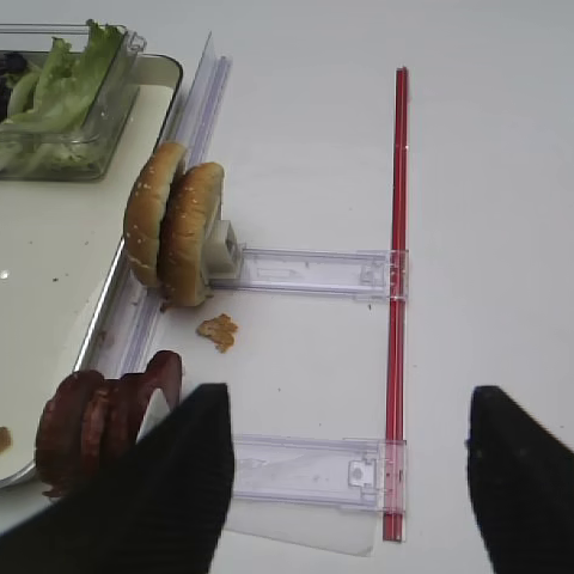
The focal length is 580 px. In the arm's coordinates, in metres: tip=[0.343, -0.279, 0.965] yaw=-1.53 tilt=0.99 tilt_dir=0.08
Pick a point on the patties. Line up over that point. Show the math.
Patties: at (97, 417)
Going straight down, the gripper lands at: (370, 560)
Gap right in the image ≈ -0.121 m
Gap up in the image ≈ 0.048 m
Image right, in the arm's axes = (cos(yaw), sin(yaw)) = (cos(-1.53), sin(-1.53)) = (0.041, -0.999)
Image up, in the arm's axes = (-sin(yaw), cos(yaw)) = (0.999, 0.041)
Move = gap right · image right + gap up · image up = -0.121 · (0.041, -0.999) + 0.048 · (0.999, 0.041) = (0.043, 0.123) m
Target = tip + move = (0.343, -0.279) + (0.043, 0.123) = (0.386, -0.156) m
Length of the move = √(0.043² + 0.123²) = 0.130 m
Lined up to begin with (within 0.02 m)? 0.130 ≥ 0.02, so no
